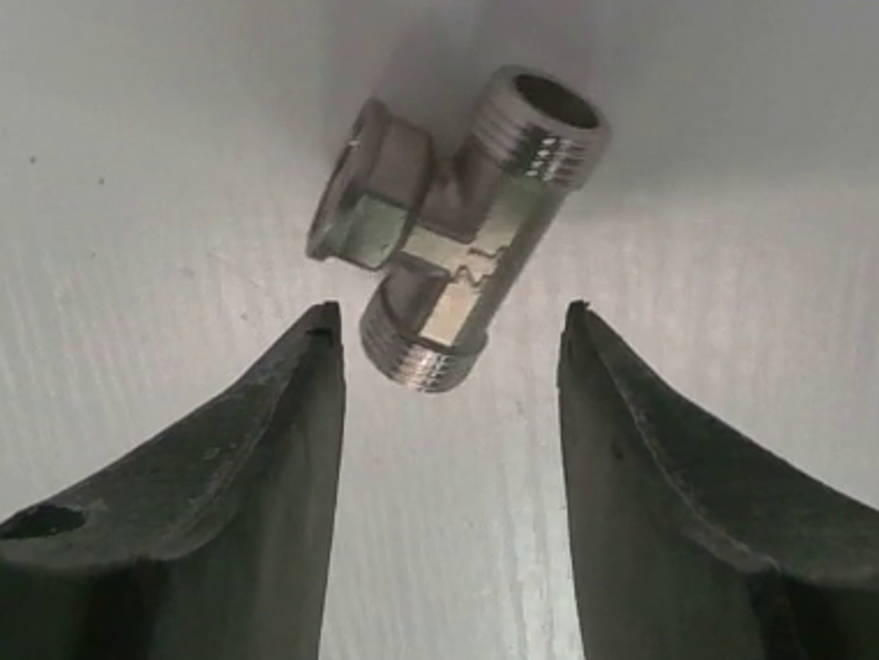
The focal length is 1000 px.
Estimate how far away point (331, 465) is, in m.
0.13
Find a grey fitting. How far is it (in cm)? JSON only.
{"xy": [437, 222], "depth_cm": 14.5}
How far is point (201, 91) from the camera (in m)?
0.16
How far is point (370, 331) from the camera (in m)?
0.16
